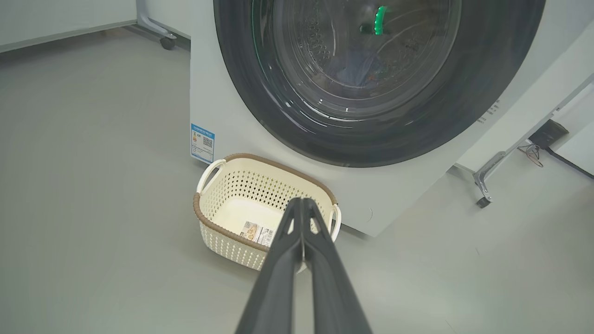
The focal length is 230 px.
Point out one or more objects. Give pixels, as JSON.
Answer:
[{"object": "clothes", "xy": [353, 69]}]

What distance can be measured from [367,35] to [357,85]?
0.099 meters

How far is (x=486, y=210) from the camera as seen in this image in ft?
3.632

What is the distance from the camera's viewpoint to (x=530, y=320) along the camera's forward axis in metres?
0.702

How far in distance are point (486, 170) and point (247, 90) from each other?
1.280 m

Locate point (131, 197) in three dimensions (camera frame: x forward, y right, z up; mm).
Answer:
(537, -401, -47)

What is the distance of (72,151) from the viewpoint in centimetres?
55.6

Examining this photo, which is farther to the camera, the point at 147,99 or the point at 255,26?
the point at 147,99

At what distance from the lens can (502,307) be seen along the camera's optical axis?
70.7 centimetres

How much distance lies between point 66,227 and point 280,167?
0.468 metres

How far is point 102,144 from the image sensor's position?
60.7 cm

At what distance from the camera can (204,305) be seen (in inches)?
17.36

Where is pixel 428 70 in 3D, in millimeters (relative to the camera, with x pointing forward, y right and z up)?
(398, 230, 192)

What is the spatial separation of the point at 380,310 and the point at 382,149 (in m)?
0.406

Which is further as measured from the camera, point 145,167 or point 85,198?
point 145,167

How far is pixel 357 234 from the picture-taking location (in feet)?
2.344

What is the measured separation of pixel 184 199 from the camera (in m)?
0.588

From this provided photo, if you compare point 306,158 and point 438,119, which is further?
point 306,158
